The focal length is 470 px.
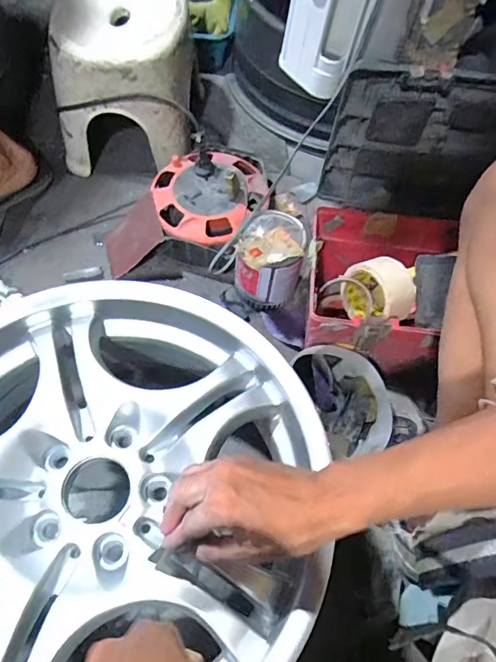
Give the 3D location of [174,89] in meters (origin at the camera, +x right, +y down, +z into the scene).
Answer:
(-0.121, -0.391, 0.774)

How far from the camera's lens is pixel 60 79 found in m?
0.76

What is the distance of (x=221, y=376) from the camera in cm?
52.7

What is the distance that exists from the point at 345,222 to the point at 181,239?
0.25 metres

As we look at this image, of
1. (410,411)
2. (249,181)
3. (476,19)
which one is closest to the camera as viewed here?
(476,19)

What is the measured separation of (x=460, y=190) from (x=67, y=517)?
0.64m

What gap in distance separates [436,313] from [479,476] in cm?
39.0

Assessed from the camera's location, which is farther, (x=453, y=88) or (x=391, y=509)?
(x=453, y=88)

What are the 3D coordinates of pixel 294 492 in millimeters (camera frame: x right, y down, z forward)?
(35, 123, 354)

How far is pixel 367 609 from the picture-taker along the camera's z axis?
574 mm

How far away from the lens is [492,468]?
1.022 ft

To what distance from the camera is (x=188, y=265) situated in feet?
2.61

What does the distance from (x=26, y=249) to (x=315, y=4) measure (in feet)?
1.89

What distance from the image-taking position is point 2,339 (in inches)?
21.27

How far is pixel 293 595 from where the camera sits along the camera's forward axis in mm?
422

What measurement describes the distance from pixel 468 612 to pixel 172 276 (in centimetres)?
60.7

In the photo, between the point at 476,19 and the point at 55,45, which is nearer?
the point at 476,19

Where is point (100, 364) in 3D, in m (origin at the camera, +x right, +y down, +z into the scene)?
(-0.161, 0.037, 0.508)

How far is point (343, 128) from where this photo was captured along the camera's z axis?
60.9 cm

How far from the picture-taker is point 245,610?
42.0 cm

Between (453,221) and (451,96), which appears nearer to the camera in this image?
(451,96)

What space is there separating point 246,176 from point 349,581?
2.043ft

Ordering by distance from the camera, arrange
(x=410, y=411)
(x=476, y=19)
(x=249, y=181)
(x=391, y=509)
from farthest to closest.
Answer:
1. (x=249, y=181)
2. (x=410, y=411)
3. (x=476, y=19)
4. (x=391, y=509)
